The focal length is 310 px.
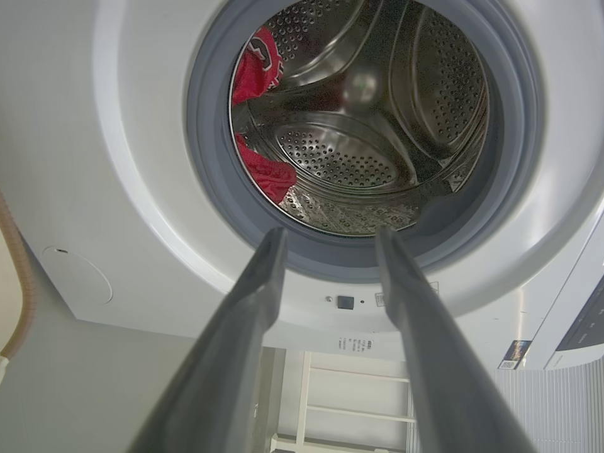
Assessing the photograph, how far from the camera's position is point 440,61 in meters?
0.547

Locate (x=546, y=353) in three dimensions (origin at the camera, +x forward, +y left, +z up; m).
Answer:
(0.390, -0.333, -0.176)

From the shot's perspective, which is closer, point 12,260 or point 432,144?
point 12,260

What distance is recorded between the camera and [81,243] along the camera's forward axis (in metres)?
0.444

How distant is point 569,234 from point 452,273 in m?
0.128

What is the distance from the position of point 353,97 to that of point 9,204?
0.578 metres

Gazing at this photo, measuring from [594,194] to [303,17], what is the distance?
0.560 metres

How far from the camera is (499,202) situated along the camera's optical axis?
0.301 metres

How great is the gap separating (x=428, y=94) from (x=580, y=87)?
382 millimetres

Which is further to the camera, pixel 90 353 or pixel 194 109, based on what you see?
pixel 90 353

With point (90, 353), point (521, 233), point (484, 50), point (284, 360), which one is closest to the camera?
point (484, 50)

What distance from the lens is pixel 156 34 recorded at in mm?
290

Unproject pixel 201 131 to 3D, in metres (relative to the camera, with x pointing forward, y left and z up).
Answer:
(0.335, 0.104, 0.099)

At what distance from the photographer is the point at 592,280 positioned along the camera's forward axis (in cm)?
31.4

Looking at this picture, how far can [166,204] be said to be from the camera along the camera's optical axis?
0.395 metres

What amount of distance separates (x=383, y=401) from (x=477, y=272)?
6.127ft

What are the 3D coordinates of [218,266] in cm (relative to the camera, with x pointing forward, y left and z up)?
(43.5, 11.2, -5.4)

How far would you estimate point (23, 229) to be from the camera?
0.457 m

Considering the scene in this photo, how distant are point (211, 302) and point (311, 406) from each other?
5.689ft

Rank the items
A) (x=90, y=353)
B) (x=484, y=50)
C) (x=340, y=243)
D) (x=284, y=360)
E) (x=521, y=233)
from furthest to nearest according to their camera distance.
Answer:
(x=284, y=360), (x=90, y=353), (x=340, y=243), (x=521, y=233), (x=484, y=50)

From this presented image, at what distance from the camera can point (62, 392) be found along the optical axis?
1.892 feet

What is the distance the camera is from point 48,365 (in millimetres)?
548

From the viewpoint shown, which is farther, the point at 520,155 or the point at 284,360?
the point at 284,360
